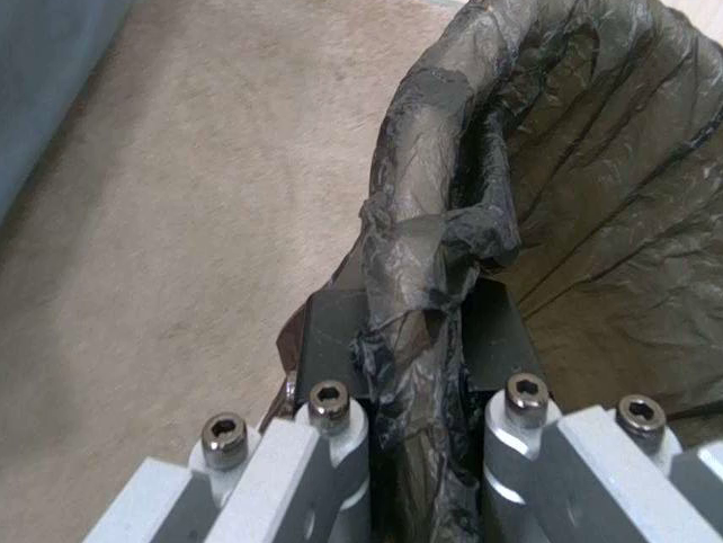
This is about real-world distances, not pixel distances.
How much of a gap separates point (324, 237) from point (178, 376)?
7.60 inches

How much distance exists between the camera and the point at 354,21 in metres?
0.809

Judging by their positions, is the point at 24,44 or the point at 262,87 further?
the point at 262,87

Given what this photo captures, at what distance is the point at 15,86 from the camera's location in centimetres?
38.9

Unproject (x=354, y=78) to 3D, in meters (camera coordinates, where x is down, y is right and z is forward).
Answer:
(-0.198, -0.011, 0.746)

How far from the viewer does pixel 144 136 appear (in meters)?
0.623

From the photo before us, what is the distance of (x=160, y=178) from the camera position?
60.0 cm

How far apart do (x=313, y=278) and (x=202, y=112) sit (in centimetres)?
22.2

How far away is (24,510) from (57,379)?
0.086m

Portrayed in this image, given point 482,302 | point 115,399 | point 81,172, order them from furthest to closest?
point 81,172
point 115,399
point 482,302

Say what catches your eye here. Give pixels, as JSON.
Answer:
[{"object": "dark liner", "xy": [674, 195]}]

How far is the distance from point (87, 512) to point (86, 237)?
8.35 inches

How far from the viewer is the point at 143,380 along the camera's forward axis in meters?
0.490

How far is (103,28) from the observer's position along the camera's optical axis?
50.8 cm

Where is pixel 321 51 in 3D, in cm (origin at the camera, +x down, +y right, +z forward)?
(-23.1, -5.7, 75.9)

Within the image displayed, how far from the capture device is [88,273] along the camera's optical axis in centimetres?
52.8

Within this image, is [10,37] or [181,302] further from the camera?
[181,302]

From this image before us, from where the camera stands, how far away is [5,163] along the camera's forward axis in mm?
400
